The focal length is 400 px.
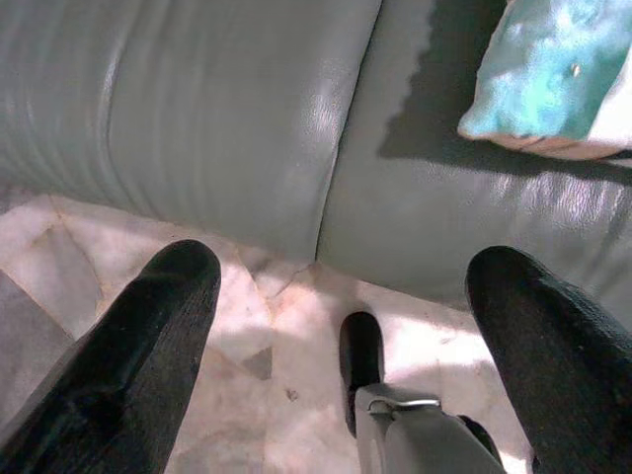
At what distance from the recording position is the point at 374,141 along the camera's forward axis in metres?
0.25

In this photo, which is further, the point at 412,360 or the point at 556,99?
the point at 412,360

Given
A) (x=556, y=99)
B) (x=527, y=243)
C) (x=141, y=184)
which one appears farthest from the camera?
(x=141, y=184)

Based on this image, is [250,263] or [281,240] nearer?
[281,240]

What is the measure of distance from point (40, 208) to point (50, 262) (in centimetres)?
10.7

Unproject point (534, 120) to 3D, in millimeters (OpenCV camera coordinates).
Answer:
(101, -54, 186)

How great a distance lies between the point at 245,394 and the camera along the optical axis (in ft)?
2.24

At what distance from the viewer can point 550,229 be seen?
0.773 feet

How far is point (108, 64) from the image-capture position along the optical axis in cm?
26.7

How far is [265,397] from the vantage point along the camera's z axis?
678 millimetres

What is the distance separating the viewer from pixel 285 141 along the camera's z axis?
0.25 metres

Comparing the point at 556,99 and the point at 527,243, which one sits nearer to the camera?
the point at 556,99

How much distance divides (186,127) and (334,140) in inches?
3.80

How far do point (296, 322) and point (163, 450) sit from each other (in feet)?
2.05

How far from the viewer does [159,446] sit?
0.07 m

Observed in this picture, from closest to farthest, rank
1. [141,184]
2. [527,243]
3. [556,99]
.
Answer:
1. [556,99]
2. [527,243]
3. [141,184]

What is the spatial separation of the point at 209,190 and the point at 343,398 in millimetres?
510

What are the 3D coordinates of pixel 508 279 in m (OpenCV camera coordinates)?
(0.041, 0.009, 0.086)

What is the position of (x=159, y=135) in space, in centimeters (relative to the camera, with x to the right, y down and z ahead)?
(-10.5, -6.7, 26.4)

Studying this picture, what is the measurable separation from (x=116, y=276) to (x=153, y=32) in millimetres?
574

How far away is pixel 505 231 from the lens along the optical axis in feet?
0.79

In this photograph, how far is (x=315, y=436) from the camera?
0.66 m

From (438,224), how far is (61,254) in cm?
74.8
